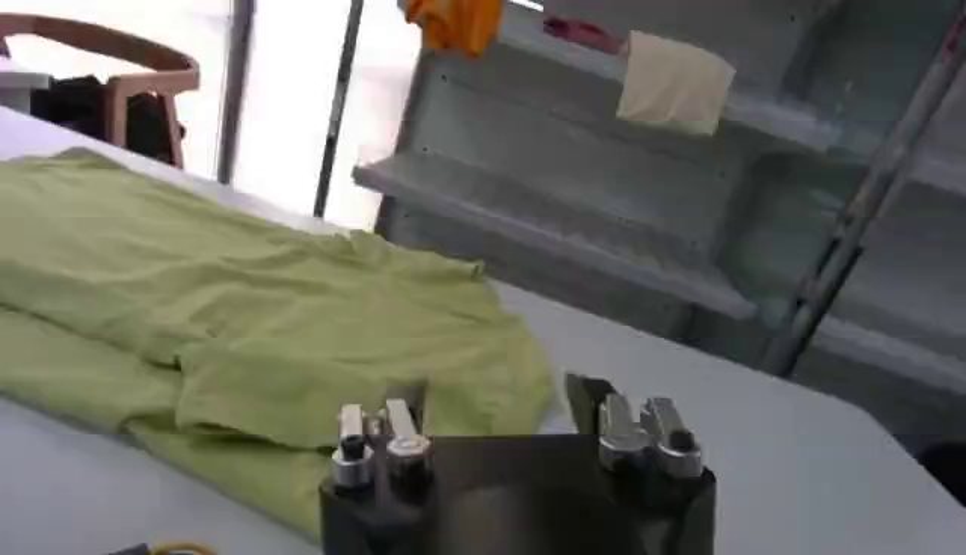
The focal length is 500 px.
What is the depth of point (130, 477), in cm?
21.1
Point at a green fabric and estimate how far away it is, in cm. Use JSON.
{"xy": [199, 323], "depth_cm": 31.9}
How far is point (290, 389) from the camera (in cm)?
27.8
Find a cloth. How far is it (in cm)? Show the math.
Pixel: (679, 77)
Endpoints: (626, 74), (724, 99)
Size in pixels = sqrt((724 - 626)^2 + (99 - 74)^2) = 101 px
Real size: about 18.8 cm
Depth = focal length * real size / size in pixels = 500 * 18.8 / 101 = 93.1 cm
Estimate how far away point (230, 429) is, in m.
0.24
